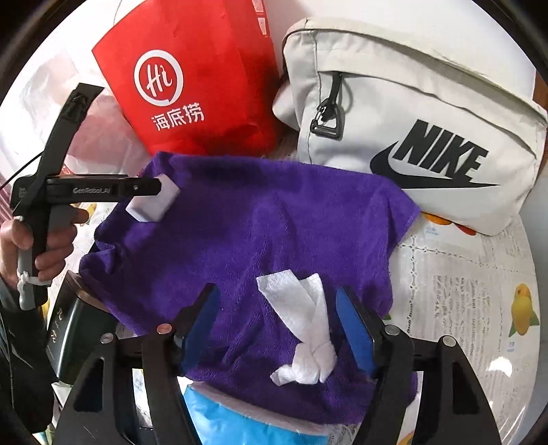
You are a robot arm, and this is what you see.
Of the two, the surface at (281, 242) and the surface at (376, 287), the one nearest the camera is the surface at (376, 287).
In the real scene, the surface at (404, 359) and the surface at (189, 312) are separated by 9 cm, point to point.
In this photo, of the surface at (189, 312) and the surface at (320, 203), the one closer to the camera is the surface at (189, 312).
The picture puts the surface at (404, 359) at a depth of 5 cm.
